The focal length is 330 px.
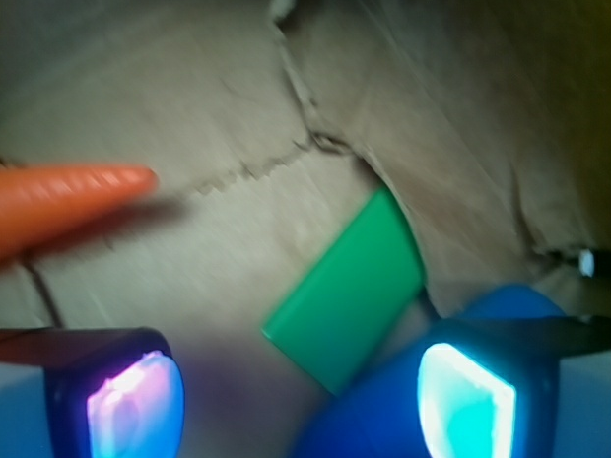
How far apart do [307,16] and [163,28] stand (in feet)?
0.18

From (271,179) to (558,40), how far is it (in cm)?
10.2

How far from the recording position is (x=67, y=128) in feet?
0.35

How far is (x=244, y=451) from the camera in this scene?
96 millimetres

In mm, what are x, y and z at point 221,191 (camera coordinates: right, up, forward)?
(-29, 13, 110)

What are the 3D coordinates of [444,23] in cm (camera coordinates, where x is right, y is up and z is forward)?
(5.2, 7.7, 11.9)

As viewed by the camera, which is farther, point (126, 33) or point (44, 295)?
point (126, 33)

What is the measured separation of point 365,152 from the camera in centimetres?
11.8

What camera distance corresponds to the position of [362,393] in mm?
89

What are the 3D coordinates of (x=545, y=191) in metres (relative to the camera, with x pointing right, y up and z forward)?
(0.084, 0.013, 0.112)

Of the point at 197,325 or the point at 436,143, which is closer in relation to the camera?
the point at 197,325

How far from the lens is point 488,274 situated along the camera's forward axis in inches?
4.19

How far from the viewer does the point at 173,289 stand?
0.10m

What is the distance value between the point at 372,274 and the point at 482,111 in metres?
0.08

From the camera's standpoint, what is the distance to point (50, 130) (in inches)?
4.22

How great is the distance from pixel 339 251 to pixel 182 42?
0.325 ft

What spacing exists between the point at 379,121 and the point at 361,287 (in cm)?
6.4

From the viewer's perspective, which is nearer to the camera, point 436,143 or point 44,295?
point 44,295

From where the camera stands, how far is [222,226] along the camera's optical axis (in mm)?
108

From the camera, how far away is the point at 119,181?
83 millimetres
